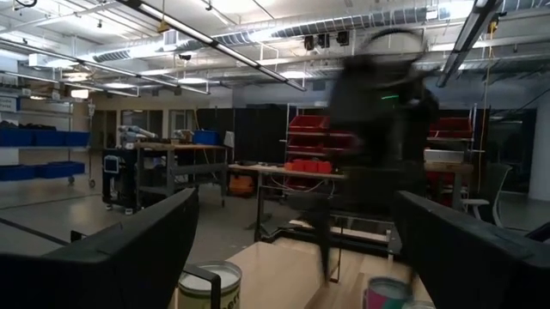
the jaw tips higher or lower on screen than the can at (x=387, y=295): higher
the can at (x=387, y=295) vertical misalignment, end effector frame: down 26 cm
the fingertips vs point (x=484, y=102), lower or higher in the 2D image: lower
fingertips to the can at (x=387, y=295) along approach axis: 20 cm
